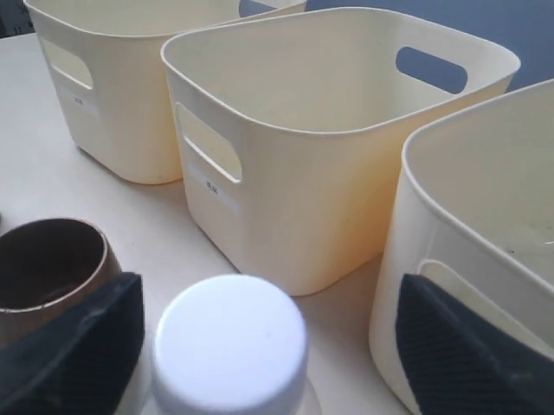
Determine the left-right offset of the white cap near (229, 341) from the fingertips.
Maybe 1.1 cm left.
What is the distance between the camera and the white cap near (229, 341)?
Depth: 10.2 cm.
